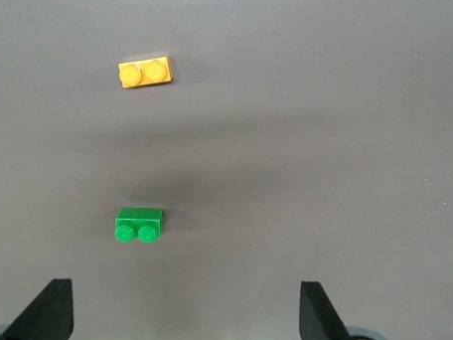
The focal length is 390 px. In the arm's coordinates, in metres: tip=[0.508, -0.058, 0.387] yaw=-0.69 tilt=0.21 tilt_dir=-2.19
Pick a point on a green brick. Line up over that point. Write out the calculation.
Green brick: at (138, 225)
Spot straight below the gripper: (200, 106)
Offset right in the picture ≈ -0.090 m
Offset up in the picture ≈ -0.156 m
Picture right, in the arm's axes = (cos(yaw), sin(yaw)) = (cos(-0.69), sin(-0.69)) = (0.771, -0.637)
Picture up, in the arm's axes = (-sin(yaw), cos(yaw)) = (0.637, 0.771)
Move = offset right × picture right + offset up × picture up = -0.090 × (0.771, -0.637) + (-0.156) × (0.637, 0.771) = (-0.169, -0.063) m
Target = tip + move = (0.508, -0.058) + (-0.169, -0.063) = (0.339, -0.121) m
Distance to move = √((-0.169)² + (-0.063)²) = 0.180 m
Lined up already (within 0.02 m)? 0.180 ≥ 0.02, so no
